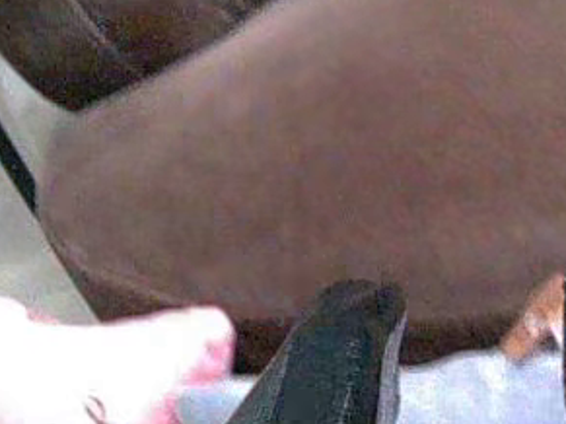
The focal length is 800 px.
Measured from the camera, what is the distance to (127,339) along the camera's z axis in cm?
43.0

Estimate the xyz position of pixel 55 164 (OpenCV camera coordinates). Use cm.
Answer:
(-15.9, -3.3, 60.2)

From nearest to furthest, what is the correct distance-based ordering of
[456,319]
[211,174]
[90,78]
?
[456,319], [211,174], [90,78]

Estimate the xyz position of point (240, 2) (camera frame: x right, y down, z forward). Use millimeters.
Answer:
(-34, -181, 710)

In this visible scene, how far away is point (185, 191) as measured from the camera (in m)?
0.478

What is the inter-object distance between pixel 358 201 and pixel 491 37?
139 mm

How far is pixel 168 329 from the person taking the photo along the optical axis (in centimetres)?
41.9

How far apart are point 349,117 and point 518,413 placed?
8.09 inches

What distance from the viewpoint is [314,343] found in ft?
0.252

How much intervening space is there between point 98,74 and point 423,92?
28.9 centimetres

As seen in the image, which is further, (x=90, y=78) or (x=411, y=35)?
(x=90, y=78)

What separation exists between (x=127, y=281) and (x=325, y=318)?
1.353ft

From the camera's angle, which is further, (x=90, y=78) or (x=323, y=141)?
(x=90, y=78)

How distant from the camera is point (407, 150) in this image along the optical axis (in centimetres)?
42.0

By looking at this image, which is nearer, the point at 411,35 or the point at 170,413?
the point at 170,413

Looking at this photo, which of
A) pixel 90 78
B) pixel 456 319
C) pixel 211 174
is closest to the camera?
pixel 456 319

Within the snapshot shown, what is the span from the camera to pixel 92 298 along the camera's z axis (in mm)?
533

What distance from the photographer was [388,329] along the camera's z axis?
0.080 metres

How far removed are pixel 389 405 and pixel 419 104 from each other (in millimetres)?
374

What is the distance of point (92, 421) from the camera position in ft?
1.360

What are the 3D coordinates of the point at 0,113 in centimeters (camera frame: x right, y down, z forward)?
(-39.5, -13.8, 121.3)

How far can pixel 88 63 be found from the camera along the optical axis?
0.626m

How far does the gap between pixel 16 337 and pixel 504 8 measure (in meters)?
0.351
